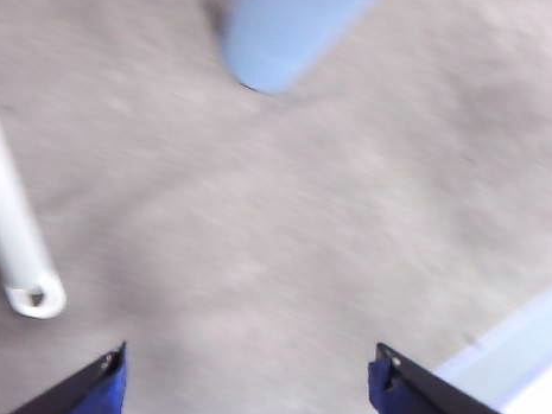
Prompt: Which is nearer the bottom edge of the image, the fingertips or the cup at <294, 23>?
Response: The fingertips are closer to the bottom edge than the cup at <294, 23>.

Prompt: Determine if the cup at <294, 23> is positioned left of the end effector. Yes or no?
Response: no

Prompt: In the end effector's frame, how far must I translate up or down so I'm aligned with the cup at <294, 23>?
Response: The up/down offset of the cup at <294, 23> from the tool axis, in gripper coordinates, is 8.8 centimeters up.

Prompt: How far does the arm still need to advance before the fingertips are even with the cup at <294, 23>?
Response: Projected onto the approach axis, the distance from the fingertips to the cup at <294, 23> comes to 23.4 centimeters.

